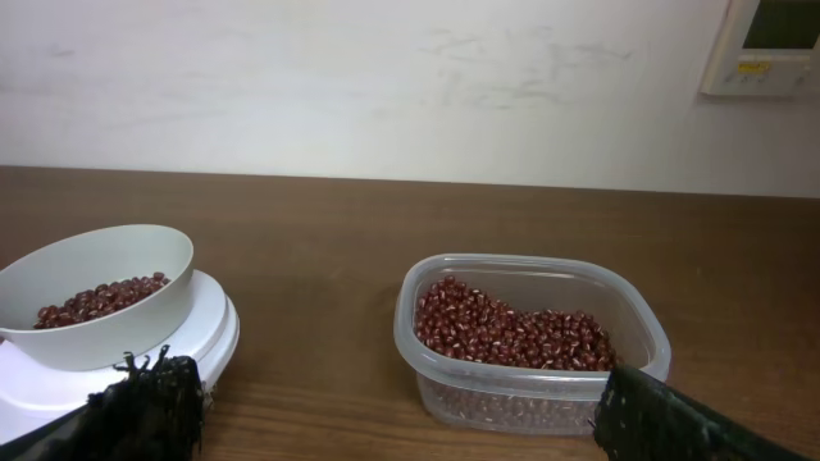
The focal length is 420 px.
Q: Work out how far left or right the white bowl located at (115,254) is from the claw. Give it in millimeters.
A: left: 231 millimeters
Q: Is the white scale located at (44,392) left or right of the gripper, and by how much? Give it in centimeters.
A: left: 22.1 centimeters
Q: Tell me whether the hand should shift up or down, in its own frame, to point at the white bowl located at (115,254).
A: down
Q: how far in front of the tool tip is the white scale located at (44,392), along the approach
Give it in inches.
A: 4.5 inches
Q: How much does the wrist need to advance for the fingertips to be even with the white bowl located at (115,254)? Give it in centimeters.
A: 21.5 centimeters
